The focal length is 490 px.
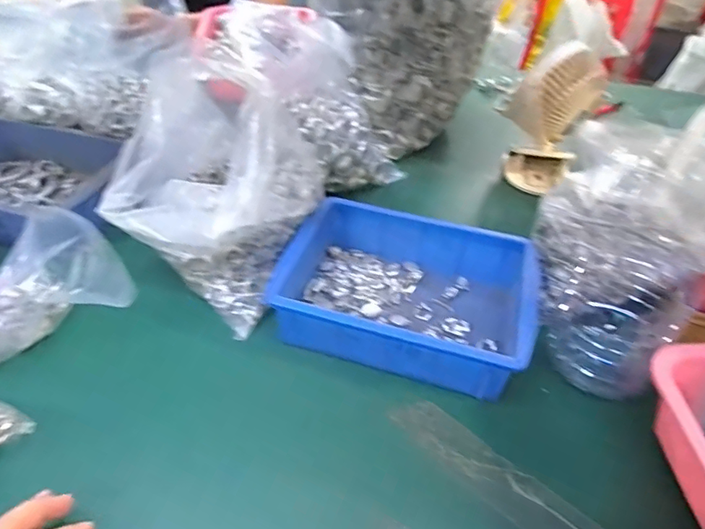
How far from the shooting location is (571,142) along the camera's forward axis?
2.742 feet

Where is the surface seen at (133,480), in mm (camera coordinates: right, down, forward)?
(-190, 188, 425)

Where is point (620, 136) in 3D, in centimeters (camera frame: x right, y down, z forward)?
(43.9, -21.0, 80.1)

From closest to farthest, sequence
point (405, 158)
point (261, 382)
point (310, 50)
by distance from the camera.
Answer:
point (261, 382) < point (310, 50) < point (405, 158)

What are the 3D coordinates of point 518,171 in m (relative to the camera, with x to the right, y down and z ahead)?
(0.252, -0.141, 0.745)

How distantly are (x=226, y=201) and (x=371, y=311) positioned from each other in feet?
0.62

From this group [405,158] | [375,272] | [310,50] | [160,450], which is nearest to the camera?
[160,450]

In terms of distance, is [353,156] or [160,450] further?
[353,156]

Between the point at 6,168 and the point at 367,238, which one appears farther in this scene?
the point at 6,168

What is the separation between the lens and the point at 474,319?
1.710 ft

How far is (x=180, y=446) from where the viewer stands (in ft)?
1.47

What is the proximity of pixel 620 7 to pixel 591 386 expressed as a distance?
7.801 ft

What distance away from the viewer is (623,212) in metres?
0.53

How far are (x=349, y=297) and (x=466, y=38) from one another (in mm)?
425

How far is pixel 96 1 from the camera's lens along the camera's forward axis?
2.239 ft

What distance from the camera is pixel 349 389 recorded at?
48.0 centimetres

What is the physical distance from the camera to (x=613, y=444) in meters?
0.44

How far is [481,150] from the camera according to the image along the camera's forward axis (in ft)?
2.83

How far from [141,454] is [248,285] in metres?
0.19

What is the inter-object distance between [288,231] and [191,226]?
110 mm

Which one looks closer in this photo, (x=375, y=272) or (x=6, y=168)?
(x=375, y=272)

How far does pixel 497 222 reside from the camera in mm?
681

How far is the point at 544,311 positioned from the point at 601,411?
11.5 centimetres
